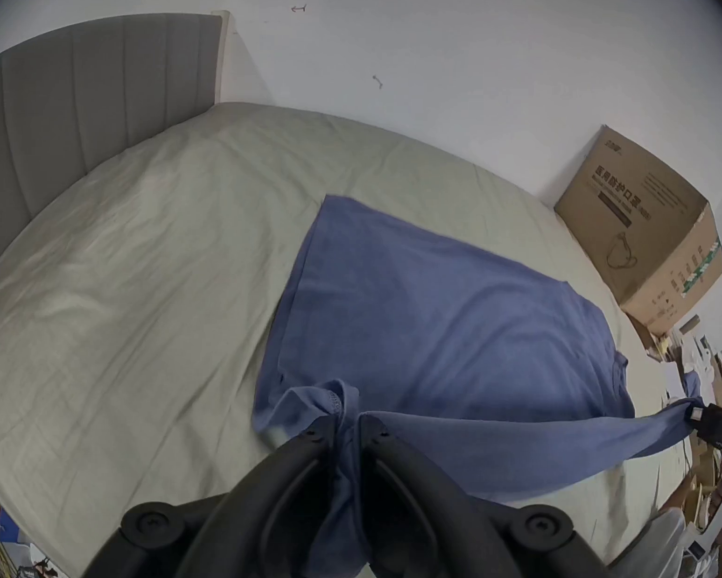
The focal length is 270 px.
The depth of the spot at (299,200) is 38.5 centimetres.
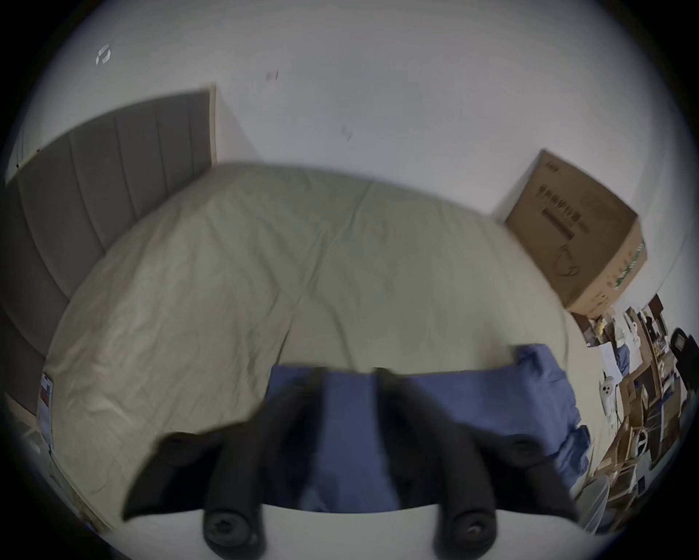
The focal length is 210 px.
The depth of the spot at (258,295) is 29.3 centimetres.
